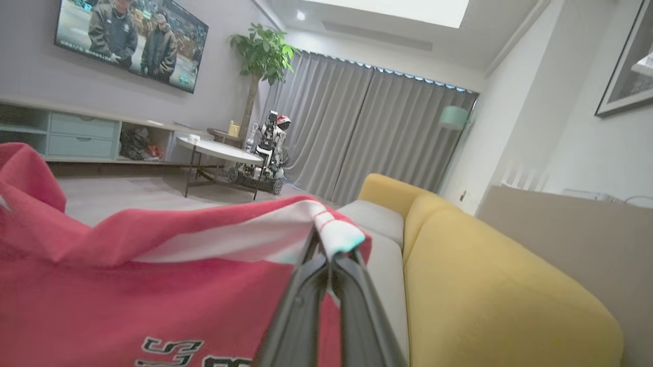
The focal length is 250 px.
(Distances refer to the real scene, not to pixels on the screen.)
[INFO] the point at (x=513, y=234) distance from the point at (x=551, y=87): 1.07 m
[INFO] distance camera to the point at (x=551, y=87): 1.50 m
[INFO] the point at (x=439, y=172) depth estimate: 3.58 m
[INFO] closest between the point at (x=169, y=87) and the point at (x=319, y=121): the point at (x=169, y=87)
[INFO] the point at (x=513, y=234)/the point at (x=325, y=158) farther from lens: the point at (x=325, y=158)
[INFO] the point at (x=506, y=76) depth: 2.24 m
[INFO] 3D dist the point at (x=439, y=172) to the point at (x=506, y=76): 1.51 m
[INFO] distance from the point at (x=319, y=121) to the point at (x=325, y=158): 0.59 m
